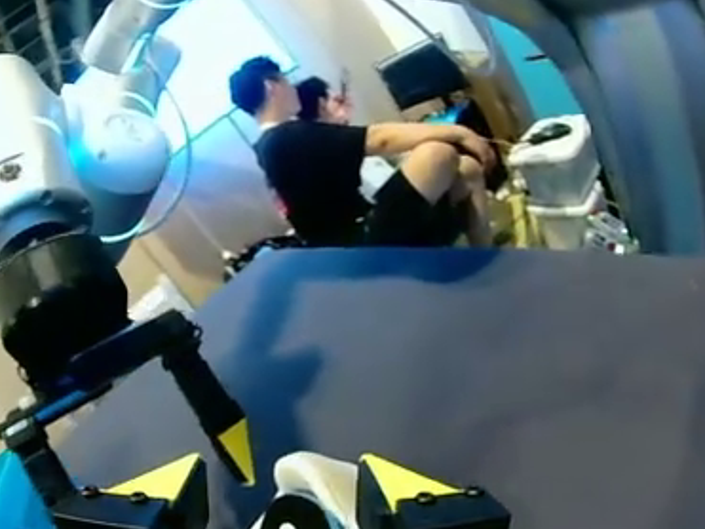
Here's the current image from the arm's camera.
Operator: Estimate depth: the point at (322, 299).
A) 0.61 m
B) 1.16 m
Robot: A)
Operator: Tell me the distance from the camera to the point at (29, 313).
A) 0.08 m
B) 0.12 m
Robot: B)
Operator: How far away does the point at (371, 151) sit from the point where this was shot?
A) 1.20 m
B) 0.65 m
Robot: A)
